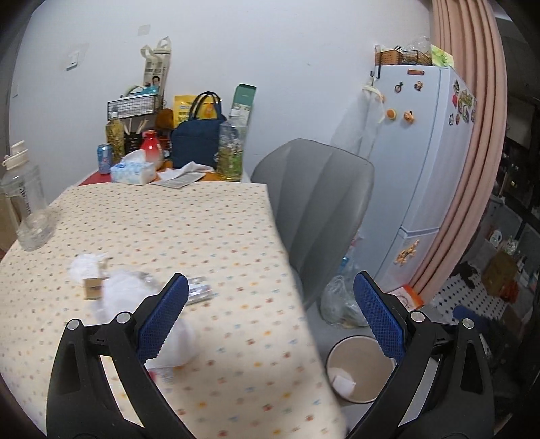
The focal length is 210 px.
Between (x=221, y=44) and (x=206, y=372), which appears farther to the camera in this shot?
(x=221, y=44)

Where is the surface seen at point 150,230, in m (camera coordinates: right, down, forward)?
(-0.243, 0.028, 0.372)

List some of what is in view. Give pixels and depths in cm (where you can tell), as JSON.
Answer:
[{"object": "dotted tablecloth", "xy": [189, 222], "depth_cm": 42.1}, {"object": "white trash bin", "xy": [357, 371], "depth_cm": 58.1}, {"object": "shiny foil wrapper", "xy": [199, 292], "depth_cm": 25.9}, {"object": "clear jar", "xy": [30, 209]}, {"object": "tissue box", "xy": [133, 170], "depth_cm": 51.3}]

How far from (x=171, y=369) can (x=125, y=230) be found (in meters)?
0.30

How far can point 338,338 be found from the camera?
948mm

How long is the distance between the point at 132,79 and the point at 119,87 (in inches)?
3.31

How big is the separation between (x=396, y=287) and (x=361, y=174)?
3.281ft

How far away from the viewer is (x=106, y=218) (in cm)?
37.2

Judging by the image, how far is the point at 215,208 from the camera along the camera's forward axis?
492mm

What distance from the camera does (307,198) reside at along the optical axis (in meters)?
0.75

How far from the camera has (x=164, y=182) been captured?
0.57 meters

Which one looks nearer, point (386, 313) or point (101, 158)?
point (386, 313)

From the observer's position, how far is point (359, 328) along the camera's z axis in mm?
1003

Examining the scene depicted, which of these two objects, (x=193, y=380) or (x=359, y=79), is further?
(x=359, y=79)

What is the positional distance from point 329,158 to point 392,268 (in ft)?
2.41

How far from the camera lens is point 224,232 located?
0.41m

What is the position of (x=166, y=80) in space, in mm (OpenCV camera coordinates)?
(-505, -666, 765)

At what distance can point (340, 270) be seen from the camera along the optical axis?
1.08m
